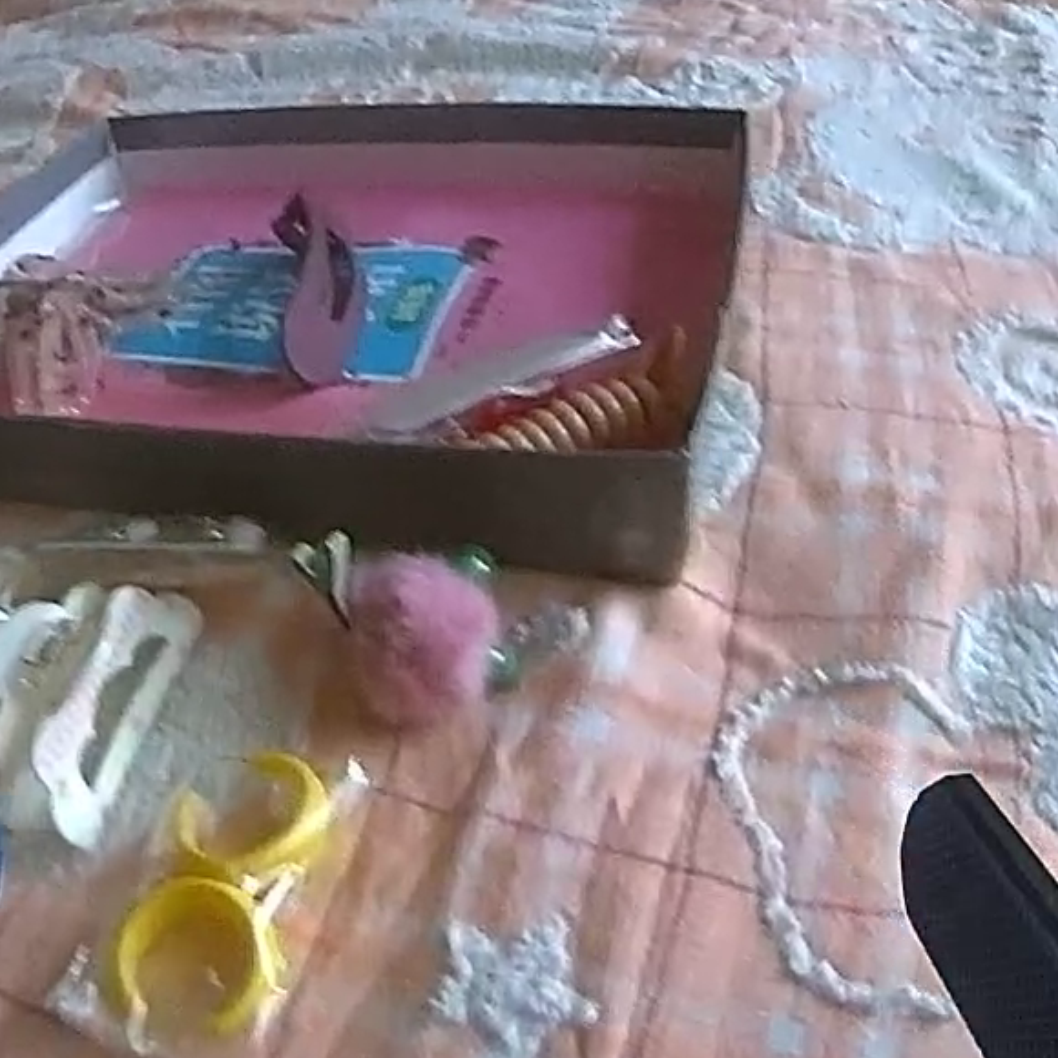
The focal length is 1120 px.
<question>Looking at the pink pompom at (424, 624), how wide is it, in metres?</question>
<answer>0.034 m, roughly.</answer>
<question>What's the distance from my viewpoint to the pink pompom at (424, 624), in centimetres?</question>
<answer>Roughly 25.6 cm from the viewpoint.</answer>
